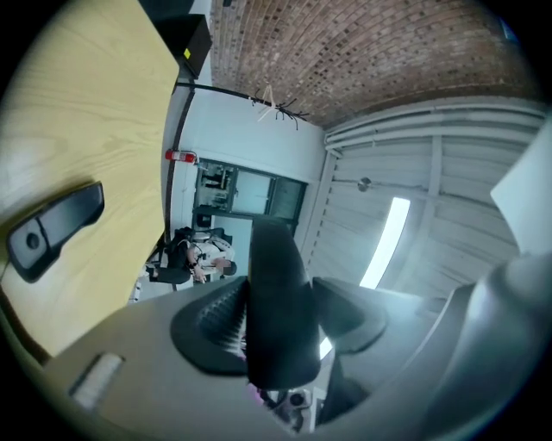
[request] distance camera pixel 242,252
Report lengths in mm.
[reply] 2806
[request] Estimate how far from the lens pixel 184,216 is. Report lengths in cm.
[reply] 192.9
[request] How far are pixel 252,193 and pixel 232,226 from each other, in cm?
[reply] 78.7
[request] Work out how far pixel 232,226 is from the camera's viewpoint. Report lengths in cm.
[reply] 256.8
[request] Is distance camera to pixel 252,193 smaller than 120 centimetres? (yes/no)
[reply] No
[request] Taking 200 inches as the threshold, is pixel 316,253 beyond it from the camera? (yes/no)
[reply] No
